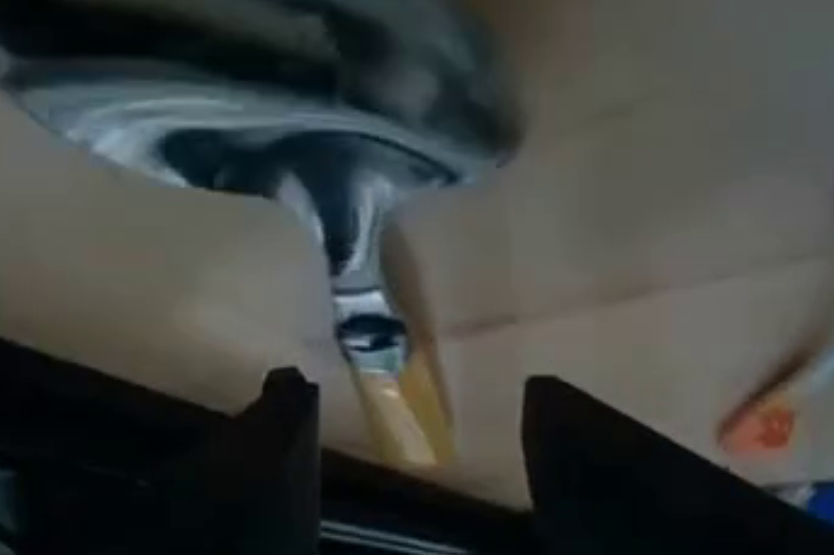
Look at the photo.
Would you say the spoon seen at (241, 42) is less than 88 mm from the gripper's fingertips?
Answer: Yes.
